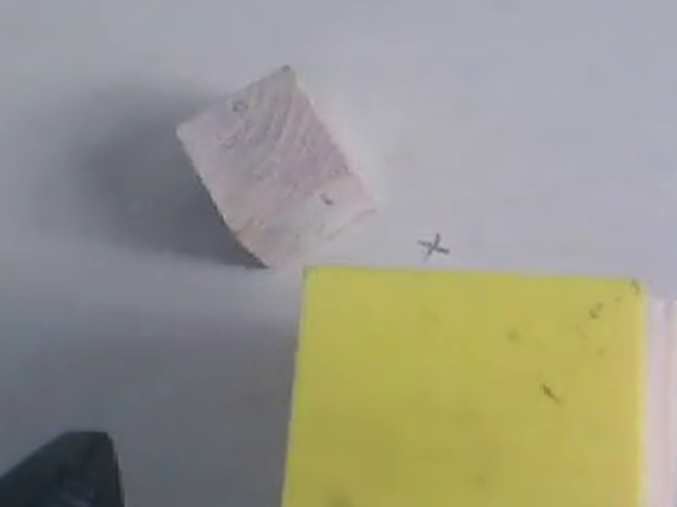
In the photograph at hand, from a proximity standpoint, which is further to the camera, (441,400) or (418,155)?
(418,155)

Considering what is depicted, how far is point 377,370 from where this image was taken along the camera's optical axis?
185 mm

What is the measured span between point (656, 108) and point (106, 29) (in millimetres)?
189

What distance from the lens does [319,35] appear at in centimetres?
35.7

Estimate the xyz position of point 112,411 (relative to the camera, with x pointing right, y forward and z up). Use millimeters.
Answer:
(-69, 340, -48)

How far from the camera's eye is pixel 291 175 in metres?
0.303

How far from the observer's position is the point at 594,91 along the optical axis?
0.333 meters

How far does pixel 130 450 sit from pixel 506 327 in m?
0.185

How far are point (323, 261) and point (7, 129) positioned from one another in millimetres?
120

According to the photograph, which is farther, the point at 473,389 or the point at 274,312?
the point at 274,312

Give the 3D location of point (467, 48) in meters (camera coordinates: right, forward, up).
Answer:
(0.043, 0.346, 0.068)

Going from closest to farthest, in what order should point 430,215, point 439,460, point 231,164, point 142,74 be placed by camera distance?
point 439,460
point 231,164
point 430,215
point 142,74

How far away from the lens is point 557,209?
12.85 inches

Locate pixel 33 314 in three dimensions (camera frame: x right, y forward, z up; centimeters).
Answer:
(-9.7, 35.3, -1.9)

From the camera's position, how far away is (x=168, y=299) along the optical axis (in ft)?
1.131

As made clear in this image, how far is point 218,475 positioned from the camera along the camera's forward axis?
0.328m

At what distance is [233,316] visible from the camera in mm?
339

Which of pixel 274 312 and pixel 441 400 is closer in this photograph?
pixel 441 400

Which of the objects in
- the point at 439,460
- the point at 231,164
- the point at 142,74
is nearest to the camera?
the point at 439,460

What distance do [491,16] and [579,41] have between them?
0.031 meters

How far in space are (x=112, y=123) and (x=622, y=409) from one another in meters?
0.236

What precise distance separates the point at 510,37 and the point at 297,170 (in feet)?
0.304

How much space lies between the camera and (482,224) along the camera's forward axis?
330 millimetres
